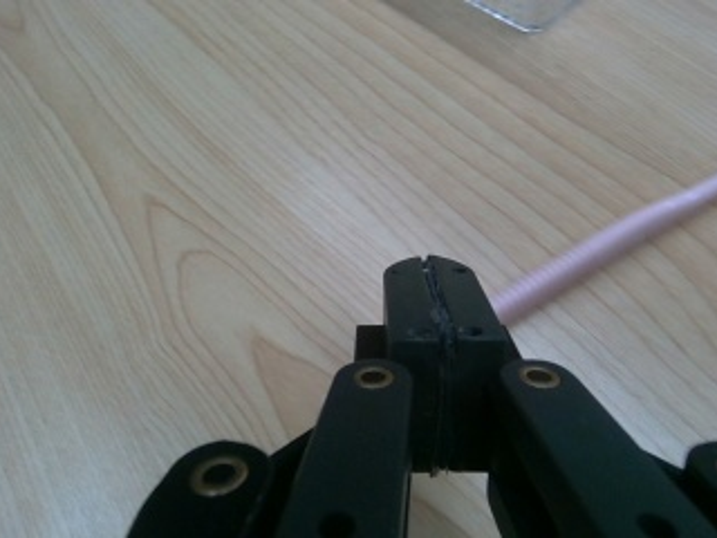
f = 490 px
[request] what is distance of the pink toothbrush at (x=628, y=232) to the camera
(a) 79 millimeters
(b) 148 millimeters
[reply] (b)
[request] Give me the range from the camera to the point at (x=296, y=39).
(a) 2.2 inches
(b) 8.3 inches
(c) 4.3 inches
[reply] (b)
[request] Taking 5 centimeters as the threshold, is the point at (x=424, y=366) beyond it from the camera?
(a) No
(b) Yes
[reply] (b)
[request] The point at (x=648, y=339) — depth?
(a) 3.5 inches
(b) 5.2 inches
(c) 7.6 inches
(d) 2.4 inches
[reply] (b)
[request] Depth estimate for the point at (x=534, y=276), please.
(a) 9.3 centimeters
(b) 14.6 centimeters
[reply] (b)
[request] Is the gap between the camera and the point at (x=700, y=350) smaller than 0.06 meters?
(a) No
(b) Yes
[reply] (a)
